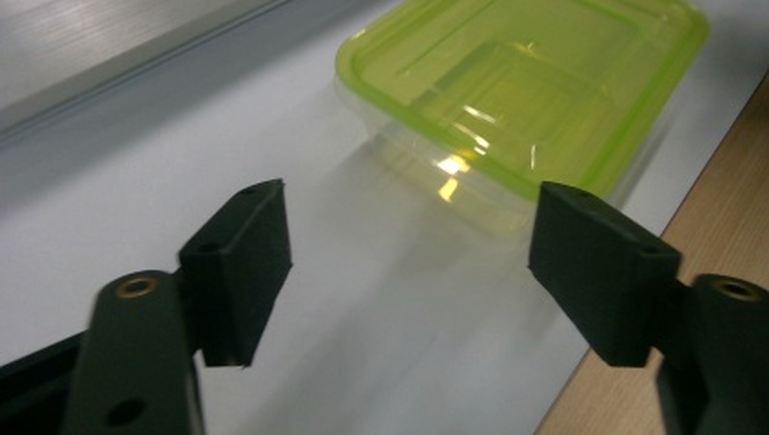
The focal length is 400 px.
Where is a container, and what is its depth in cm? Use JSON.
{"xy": [525, 86], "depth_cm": 22.1}
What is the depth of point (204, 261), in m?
0.071
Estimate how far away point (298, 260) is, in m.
0.161
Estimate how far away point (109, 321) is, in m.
0.063
